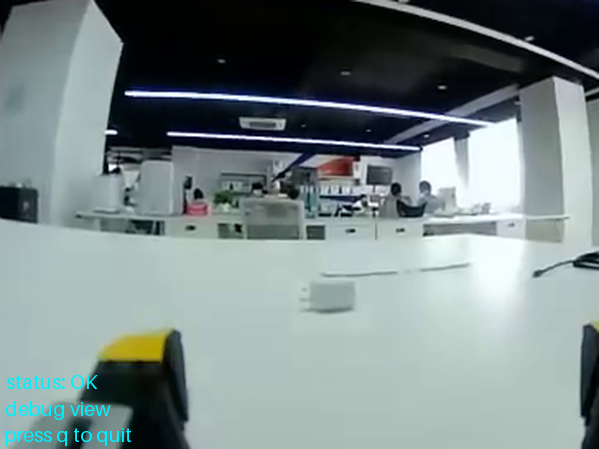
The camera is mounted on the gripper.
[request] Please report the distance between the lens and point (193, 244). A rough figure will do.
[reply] 1024 mm.
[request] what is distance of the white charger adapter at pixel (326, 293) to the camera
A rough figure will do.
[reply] Roughly 393 mm.
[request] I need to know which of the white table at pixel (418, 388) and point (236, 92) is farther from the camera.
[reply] That would be point (236, 92).
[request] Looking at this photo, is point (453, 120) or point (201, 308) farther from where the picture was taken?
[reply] I think point (453, 120).
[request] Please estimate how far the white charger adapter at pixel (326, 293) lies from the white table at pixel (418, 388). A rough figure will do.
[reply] Around 194 mm.
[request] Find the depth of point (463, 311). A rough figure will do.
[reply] About 358 mm from the camera.
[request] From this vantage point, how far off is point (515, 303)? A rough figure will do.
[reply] 356 mm from the camera.
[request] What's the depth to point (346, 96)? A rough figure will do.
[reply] That's 4963 mm.
